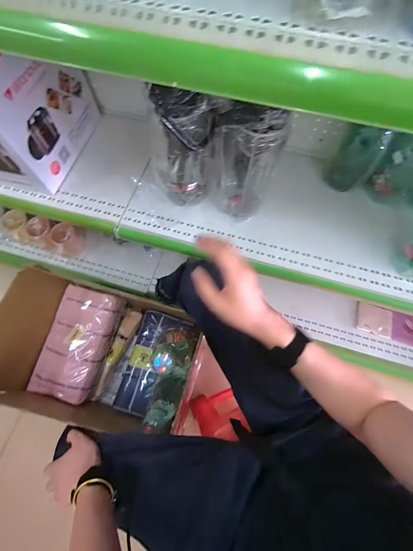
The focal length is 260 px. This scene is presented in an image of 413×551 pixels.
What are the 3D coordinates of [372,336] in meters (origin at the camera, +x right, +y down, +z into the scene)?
(0.583, 0.211, 0.914)

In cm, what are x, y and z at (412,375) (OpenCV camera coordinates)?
(73.1, 35.0, 92.3)

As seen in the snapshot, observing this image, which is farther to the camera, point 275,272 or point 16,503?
point 16,503

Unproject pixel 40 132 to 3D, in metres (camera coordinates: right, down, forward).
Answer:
(-0.363, -0.315, 0.563)

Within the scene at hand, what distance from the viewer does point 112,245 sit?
3.263 ft

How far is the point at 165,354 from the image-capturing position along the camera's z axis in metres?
0.684

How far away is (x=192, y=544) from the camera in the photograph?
43.1 cm

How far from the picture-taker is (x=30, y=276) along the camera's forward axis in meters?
0.700

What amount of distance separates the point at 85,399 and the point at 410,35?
3.334 ft

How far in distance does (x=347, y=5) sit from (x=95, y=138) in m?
0.653

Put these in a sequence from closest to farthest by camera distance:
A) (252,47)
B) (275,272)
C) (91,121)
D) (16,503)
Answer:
(252,47), (275,272), (91,121), (16,503)

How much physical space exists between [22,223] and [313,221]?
103.4 centimetres

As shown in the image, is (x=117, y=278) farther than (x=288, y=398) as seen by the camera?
Yes

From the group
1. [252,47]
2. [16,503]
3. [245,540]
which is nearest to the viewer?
[252,47]

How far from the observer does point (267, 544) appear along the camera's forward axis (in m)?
0.393

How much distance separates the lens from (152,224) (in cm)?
61.7

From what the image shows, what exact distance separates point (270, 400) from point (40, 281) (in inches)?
26.82

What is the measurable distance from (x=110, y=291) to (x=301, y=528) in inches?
31.76

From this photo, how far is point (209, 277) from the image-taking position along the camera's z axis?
14.19 inches

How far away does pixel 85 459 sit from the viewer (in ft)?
1.627

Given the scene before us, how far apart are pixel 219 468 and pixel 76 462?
265 millimetres

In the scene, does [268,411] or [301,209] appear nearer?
[268,411]

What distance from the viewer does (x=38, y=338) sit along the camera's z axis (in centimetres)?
81.7
